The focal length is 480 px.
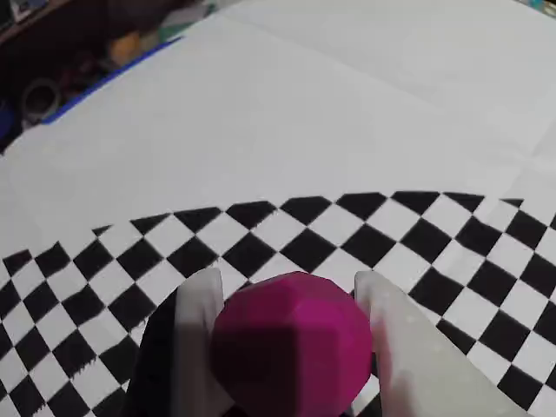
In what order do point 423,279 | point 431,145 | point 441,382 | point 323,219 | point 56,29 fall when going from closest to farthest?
point 441,382
point 423,279
point 323,219
point 431,145
point 56,29

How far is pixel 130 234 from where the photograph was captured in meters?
0.237

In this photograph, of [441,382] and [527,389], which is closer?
[441,382]

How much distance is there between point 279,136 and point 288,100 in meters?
0.036

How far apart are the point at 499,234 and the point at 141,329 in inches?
7.09

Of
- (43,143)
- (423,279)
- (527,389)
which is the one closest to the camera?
(527,389)

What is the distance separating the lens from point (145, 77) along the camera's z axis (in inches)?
13.21

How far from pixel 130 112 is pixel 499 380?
0.282m

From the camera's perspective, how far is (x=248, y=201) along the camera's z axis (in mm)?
248

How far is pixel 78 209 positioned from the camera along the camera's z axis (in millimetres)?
250

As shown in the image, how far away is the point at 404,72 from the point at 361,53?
0.039 m

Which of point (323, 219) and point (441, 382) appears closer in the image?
point (441, 382)

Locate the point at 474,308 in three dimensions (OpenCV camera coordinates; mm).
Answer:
(73, 47, 199)

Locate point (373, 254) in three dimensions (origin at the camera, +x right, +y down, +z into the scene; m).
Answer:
(0.028, 0.023, 0.222)

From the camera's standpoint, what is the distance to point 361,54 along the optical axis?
336 mm

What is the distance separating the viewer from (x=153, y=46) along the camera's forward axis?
94.4 centimetres

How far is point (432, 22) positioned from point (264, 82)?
0.163 meters

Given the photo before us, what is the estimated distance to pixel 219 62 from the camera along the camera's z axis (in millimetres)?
339

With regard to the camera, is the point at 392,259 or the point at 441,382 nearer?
the point at 441,382

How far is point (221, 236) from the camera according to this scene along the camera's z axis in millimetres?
234

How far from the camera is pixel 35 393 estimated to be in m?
0.173

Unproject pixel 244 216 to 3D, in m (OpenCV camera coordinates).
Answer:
(-0.034, 0.006, 0.242)

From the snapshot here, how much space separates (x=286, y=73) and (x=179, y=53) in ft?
0.327
